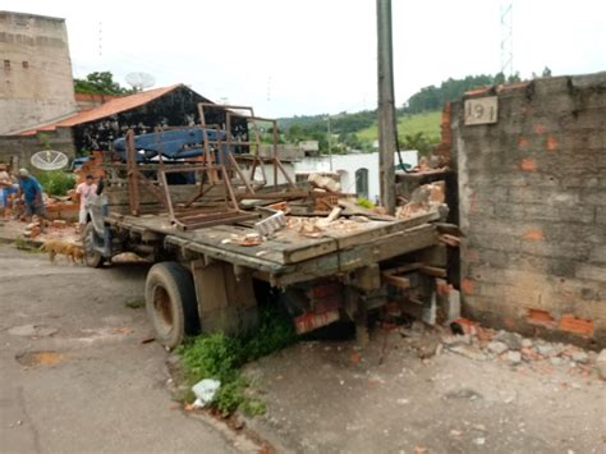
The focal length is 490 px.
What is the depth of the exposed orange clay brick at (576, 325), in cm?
391.3
